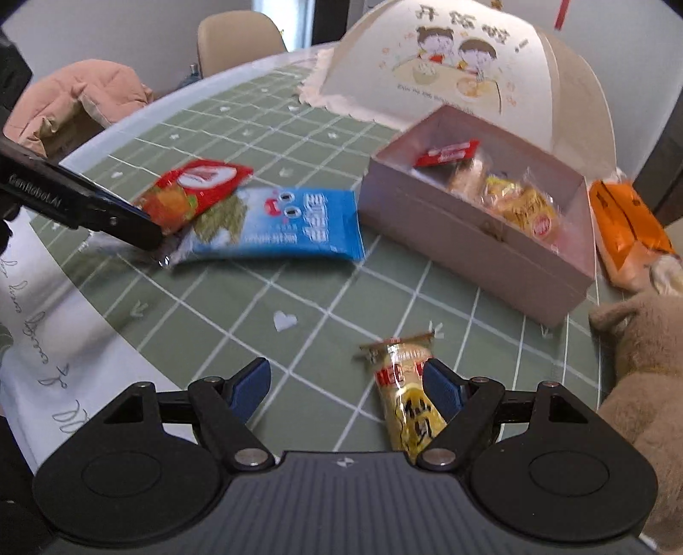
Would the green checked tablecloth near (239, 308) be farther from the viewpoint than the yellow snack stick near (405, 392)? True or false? True
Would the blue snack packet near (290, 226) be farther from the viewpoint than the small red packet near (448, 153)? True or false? False
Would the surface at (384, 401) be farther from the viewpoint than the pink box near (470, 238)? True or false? False
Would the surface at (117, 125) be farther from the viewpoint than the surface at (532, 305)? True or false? True
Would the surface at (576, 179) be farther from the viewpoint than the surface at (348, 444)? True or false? True
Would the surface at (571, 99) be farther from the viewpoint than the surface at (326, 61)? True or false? False
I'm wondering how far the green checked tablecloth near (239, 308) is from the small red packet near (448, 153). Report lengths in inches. Around 10.8 in
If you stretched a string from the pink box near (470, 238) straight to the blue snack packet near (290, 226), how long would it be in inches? Around 5.4 in
